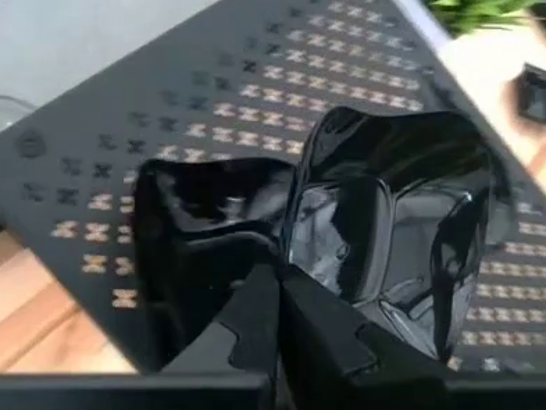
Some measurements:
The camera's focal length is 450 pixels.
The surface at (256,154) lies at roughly 18.9cm from the camera.
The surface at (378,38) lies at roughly 23.5cm from the camera.
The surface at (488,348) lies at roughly 21.9cm from the camera.
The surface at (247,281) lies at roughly 9.3cm from the camera.
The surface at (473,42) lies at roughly 48.1cm from the camera.
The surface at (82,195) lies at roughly 15.6cm from the camera.
